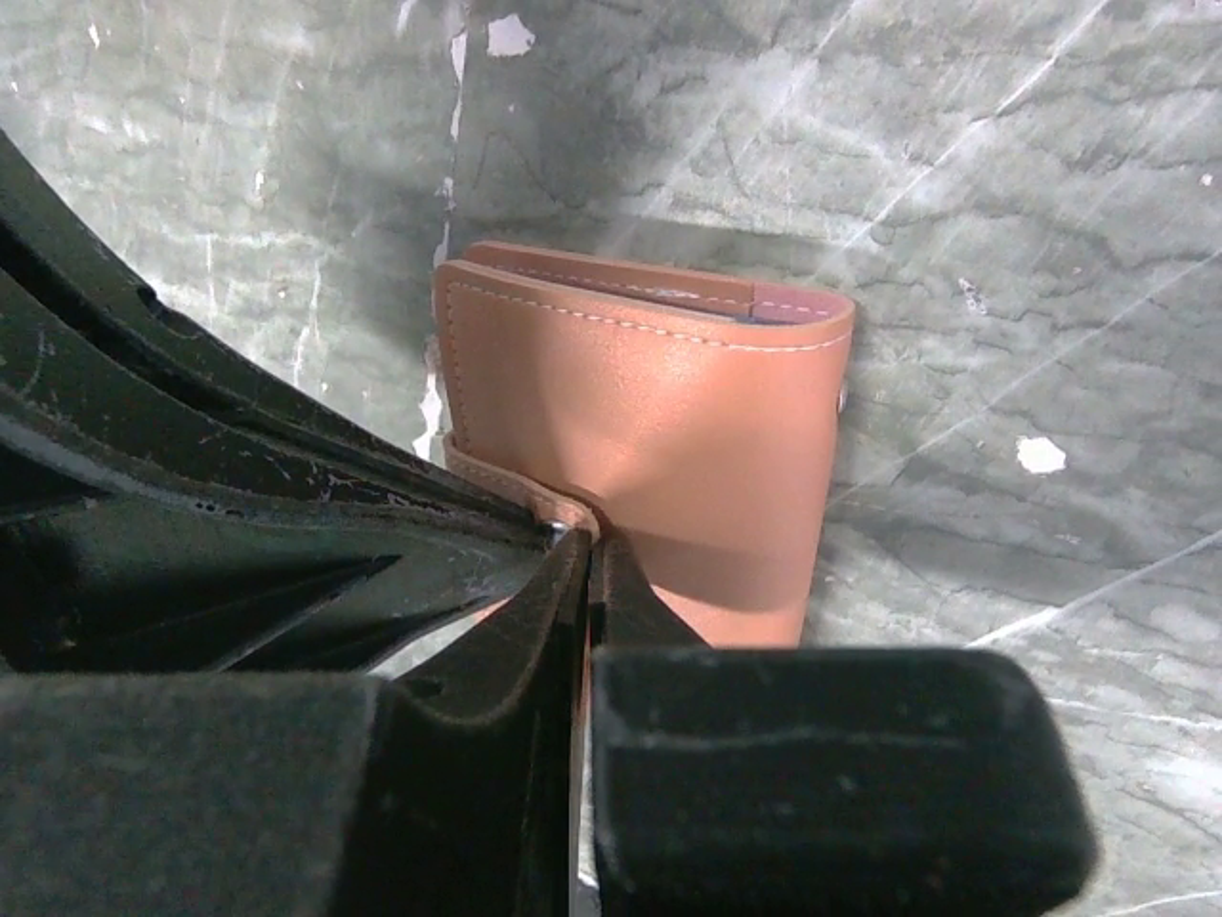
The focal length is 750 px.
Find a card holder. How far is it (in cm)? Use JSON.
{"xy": [642, 400], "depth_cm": 12.7}
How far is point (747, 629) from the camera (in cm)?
14.7
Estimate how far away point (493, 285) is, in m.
0.13
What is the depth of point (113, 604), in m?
0.10
